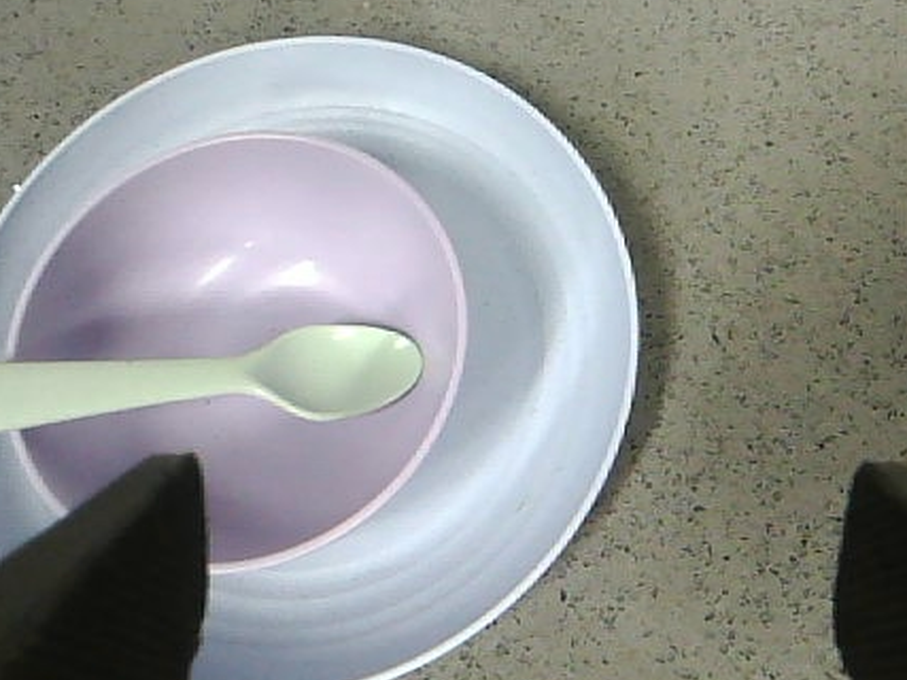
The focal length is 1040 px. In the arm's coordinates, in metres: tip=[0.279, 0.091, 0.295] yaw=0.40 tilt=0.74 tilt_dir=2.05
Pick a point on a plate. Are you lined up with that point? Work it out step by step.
Plate: pixel (317, 625)
Where the gripper would land if lowered straight down: (563, 625)
Gap right in the image: about -0.072 m
Gap up in the image: about -0.001 m
Image right, in the arm's axes = (cos(yaw), sin(yaw)) = (cos(0.40), sin(0.40)) = (0.921, 0.389)
Image up, in the arm's axes = (-sin(yaw), cos(yaw)) = (-0.389, 0.921)
Move = gap right * image right + gap up * image up = -0.072 * (0.921, 0.389) + (-0.001) * (-0.389, 0.921) = (-0.066, -0.029) m
New position = tip + move = (0.279, 0.091) + (-0.066, -0.029) = (0.213, 0.062) m
Distance to move = sqrt((-0.066)^2 + (-0.029)^2) = 0.072 m
Lined up (within 0.02 m)? 0.072 >= 0.02, so no
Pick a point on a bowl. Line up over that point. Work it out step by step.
Bowl: pixel (238, 241)
Where the gripper would land if lowered straight down: (563, 625)
Gap right in the image: about -0.111 m
Gap up in the image: about 0.124 m
Image right, in the arm's axes = (cos(yaw), sin(yaw)) = (cos(0.40), sin(0.40)) = (0.921, 0.389)
Image up, in the arm's axes = (-sin(yaw), cos(yaw)) = (-0.389, 0.921)
Move = gap right * image right + gap up * image up = -0.111 * (0.921, 0.389) + 0.124 * (-0.389, 0.921) = (-0.150, 0.071) m
New position = tip + move = (0.279, 0.091) + (-0.150, 0.071) = (0.129, 0.162) m
Distance to move = sqrt((-0.150)^2 + 0.071^2) = 0.166 m
Lined up before the move (within 0.02 m)? 0.166 >= 0.02, so no
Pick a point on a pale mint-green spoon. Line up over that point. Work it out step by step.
Pale mint-green spoon: pixel (328, 370)
Where the gripper would land if lowered straight down: (563, 625)
Gap right in the image: about -0.077 m
Gap up in the image: about 0.077 m
Image right, in the arm's axes = (cos(yaw), sin(yaw)) = (cos(0.40), sin(0.40)) = (0.921, 0.389)
Image up, in the arm's axes = (-sin(yaw), cos(yaw)) = (-0.389, 0.921)
Move = gap right * image right + gap up * image up = -0.077 * (0.921, 0.389) + 0.077 * (-0.389, 0.921) = (-0.101, 0.041) m
New position = tip + move = (0.279, 0.091) + (-0.101, 0.041) = (0.178, 0.132) m
Distance to move = sqrt((-0.101)^2 + 0.041^2) = 0.109 m
Lined up before the move (within 0.02 m)? 0.109 >= 0.02, so no
